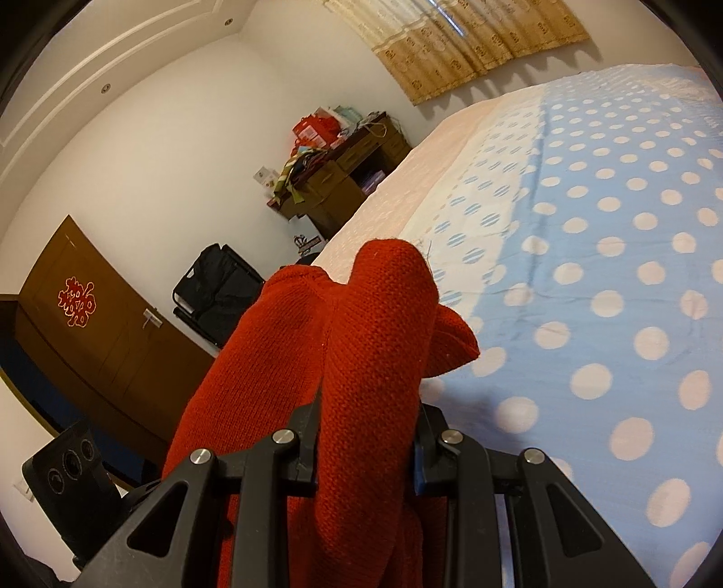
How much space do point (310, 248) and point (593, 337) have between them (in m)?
2.125

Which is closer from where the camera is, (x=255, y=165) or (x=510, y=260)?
(x=510, y=260)

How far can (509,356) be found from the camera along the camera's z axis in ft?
0.638

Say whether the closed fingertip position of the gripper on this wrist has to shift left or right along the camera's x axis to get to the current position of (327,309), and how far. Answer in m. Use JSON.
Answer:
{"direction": "left", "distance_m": 0.025}

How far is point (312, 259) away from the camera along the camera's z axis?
1975 millimetres

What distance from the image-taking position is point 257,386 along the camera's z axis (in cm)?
15.0

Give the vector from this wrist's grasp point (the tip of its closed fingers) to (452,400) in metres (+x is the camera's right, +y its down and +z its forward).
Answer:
(0.069, 0.034, 0.077)

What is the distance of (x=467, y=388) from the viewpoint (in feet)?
0.669

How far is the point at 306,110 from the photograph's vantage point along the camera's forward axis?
2.118m

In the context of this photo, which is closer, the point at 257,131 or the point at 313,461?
the point at 313,461

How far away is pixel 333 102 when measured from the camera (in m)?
2.134

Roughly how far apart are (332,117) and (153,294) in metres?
2.053

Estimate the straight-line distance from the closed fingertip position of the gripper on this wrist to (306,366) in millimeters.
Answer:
44

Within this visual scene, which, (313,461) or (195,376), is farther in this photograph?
(195,376)

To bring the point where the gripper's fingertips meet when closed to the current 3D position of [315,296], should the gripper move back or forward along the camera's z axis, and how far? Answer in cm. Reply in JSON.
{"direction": "forward", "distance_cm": 7.2}

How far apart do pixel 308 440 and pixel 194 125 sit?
8.478 ft

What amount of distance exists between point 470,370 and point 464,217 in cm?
26.7

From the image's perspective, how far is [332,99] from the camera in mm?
2097

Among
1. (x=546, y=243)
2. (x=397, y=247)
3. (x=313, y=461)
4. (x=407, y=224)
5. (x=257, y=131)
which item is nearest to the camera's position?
(x=313, y=461)

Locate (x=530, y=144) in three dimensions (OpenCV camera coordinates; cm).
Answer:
(31.3, -31.7, 38.5)

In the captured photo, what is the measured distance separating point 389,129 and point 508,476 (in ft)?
8.194

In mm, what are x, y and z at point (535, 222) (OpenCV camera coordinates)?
(200, -105, 270)

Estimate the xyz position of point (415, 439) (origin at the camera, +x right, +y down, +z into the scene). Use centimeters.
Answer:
(1.6, 4.0, 8.0)

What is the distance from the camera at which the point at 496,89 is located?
4.331 feet

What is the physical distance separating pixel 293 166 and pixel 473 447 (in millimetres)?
1932

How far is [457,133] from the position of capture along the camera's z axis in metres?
0.718

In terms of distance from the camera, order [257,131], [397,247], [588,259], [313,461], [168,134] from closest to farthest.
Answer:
[313,461], [397,247], [588,259], [168,134], [257,131]
